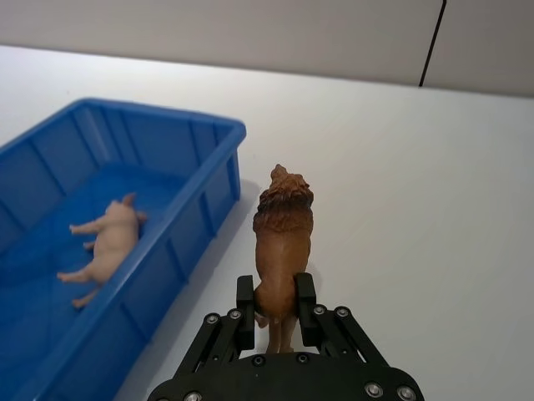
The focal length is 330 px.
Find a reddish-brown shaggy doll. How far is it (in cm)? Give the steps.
Pixel: (282, 219)
Edges: (255, 258), (308, 258)
Span in the image = 308 - 255 = 53 px
Physical span ~ 2.7 cm
Distance = focal length * physical span / span in the image = 330 * 2.7 / 53 = 16.8 cm
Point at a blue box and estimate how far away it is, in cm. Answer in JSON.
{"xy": [167, 119], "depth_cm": 29.4}
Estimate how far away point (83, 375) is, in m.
0.16
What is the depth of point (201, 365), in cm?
12.2
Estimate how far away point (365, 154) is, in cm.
35.5
